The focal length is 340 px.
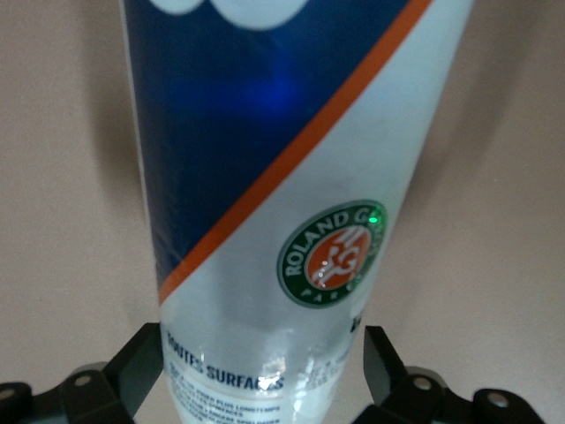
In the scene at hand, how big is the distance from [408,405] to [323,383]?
2.6 cm

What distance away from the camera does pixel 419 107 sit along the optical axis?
6.5 cm

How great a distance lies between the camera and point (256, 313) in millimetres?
82

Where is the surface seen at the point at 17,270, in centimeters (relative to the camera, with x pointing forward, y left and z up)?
(16.5, 13.0, -2.7)

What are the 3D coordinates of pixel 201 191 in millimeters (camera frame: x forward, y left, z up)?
(68, 17, 5)

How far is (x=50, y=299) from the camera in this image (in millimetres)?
176

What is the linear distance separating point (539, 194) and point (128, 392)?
18.6 cm

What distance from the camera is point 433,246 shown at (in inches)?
6.53

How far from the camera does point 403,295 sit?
0.184m

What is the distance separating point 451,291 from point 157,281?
154 mm

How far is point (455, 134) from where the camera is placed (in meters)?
0.135

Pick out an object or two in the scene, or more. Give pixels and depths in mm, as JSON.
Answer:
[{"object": "tube", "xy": [274, 195], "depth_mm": 65}]

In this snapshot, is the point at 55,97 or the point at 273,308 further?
the point at 55,97

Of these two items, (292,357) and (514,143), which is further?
(514,143)

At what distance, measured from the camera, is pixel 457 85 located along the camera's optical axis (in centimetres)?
12.4

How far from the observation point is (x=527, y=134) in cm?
13.6

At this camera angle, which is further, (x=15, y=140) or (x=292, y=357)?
(x=15, y=140)

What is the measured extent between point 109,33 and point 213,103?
0.081 metres
